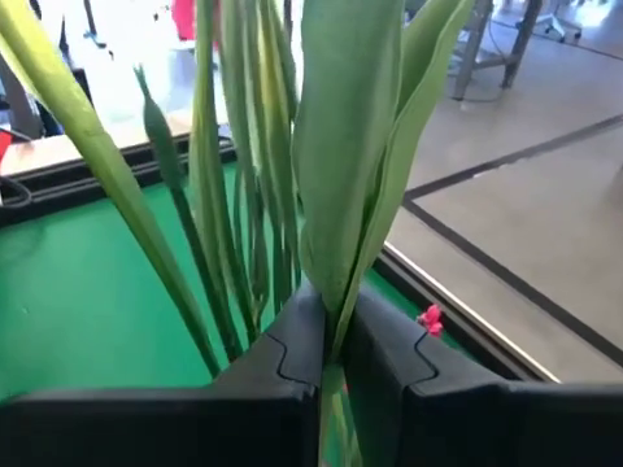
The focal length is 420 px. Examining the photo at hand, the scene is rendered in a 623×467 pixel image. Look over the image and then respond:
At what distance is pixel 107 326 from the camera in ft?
1.093

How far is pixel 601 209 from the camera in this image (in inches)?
80.48

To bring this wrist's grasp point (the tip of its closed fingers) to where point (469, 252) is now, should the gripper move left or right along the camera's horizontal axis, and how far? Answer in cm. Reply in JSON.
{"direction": "right", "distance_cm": 63.3}

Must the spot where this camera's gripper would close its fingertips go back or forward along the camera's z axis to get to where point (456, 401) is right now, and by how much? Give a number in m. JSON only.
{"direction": "back", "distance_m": 0.064}

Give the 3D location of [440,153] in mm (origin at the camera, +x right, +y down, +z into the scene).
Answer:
(724, -451, 2377)

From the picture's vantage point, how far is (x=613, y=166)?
2389mm

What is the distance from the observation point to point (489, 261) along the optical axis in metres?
1.692

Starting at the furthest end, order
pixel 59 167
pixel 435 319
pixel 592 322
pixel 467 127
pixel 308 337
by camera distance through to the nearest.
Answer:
pixel 467 127 → pixel 592 322 → pixel 59 167 → pixel 435 319 → pixel 308 337

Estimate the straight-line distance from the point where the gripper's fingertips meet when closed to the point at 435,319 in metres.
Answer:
0.194

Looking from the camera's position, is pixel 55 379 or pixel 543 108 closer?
pixel 55 379

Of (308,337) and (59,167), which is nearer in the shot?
(308,337)

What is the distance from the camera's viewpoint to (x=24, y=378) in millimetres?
293

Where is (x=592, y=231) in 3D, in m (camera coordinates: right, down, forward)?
(1.259, -0.009, 1.900)

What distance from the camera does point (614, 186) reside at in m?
2.225

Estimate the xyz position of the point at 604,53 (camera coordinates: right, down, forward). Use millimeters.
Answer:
(2781, -1710, 4006)

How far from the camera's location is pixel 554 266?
1702 mm

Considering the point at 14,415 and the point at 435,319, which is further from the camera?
the point at 435,319

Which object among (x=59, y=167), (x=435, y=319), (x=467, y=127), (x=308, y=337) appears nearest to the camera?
(x=308, y=337)

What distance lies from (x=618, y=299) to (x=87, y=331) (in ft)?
6.036

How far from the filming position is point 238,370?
62mm

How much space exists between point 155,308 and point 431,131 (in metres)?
2.483

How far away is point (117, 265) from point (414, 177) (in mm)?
1933

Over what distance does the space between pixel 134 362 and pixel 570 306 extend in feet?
5.358

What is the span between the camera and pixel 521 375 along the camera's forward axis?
1.002 feet

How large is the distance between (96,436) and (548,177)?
8.459 ft

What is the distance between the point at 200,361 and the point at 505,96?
3.368m

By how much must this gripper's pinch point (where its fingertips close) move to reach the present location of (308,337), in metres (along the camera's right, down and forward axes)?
(-0.008, 0.000, -0.037)
